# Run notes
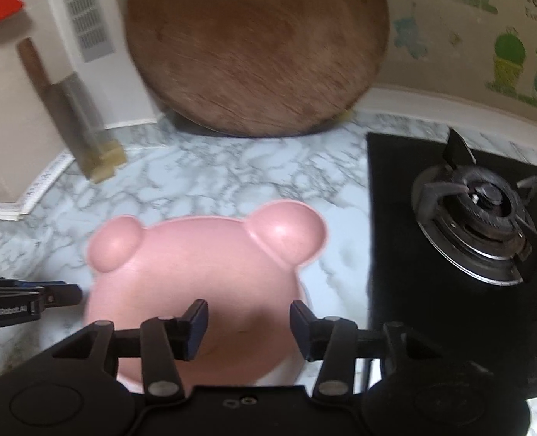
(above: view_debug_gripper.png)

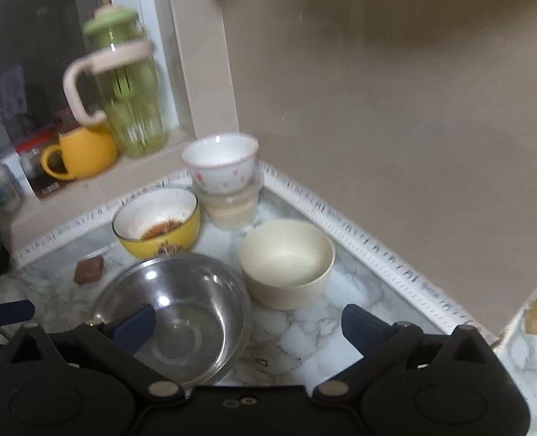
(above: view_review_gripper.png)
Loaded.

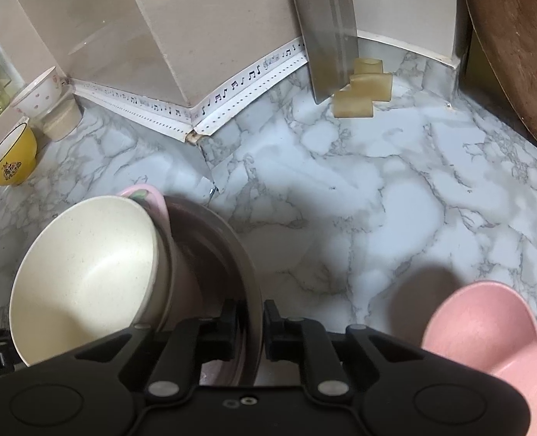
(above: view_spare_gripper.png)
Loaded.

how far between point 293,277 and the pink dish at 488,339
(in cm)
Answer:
I get 13.8 centimetres.
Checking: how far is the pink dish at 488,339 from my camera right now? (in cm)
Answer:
11.3 centimetres from the camera.
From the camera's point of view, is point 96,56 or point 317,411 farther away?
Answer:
Point 96,56 lies farther out.
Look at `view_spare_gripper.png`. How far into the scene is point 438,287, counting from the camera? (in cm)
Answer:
Maybe 17.3 centimetres.
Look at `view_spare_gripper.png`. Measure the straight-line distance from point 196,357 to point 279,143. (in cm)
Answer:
Approximately 23.7 centimetres.
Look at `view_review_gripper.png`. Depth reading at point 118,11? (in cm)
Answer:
About 28.6 centimetres from the camera.
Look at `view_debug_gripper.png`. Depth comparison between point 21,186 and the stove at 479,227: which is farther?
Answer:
Point 21,186 is the more distant one.
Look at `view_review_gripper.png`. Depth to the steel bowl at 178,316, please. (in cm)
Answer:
I'd say 32.7 centimetres.
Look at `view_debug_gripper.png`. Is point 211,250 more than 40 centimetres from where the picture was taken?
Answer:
no
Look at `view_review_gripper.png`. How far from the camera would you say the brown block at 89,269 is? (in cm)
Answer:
About 38.4 centimetres from the camera.
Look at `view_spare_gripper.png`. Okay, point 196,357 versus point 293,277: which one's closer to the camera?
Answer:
Point 196,357 sits closer.
